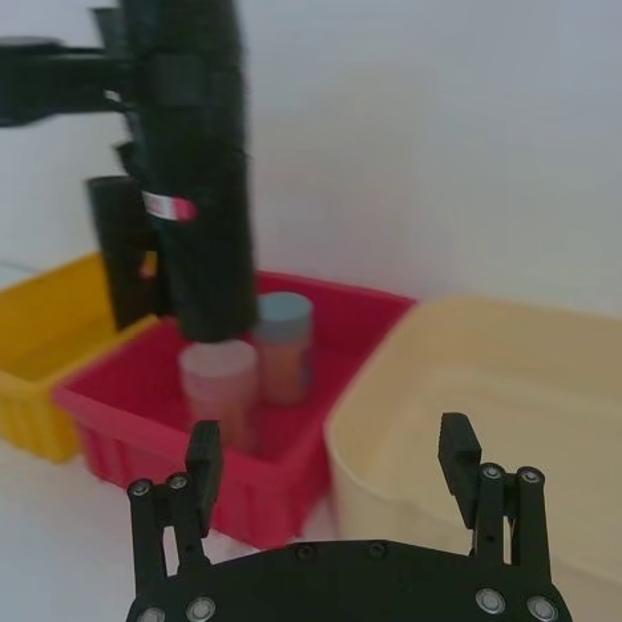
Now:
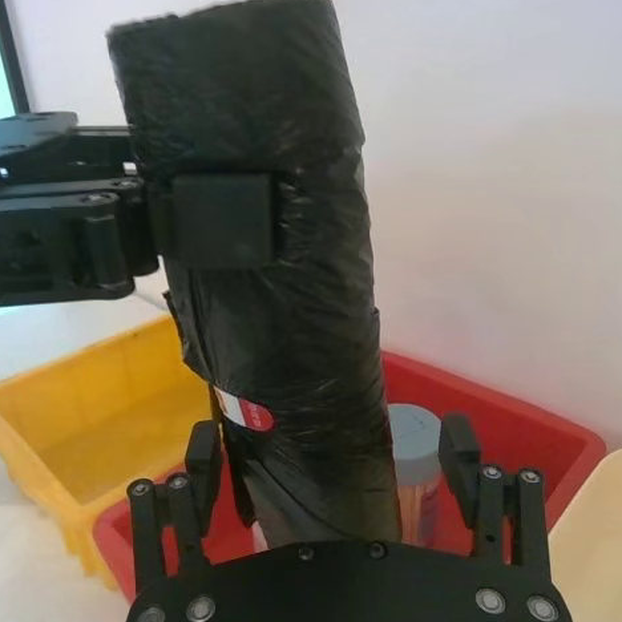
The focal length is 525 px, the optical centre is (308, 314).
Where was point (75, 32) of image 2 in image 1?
out of view
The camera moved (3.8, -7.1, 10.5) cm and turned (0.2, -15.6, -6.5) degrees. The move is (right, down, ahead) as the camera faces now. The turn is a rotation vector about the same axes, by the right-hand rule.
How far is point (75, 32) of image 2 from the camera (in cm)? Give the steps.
Match in image 1: out of view, so can't triangulate
Depth by eye ≈ 57.6 cm
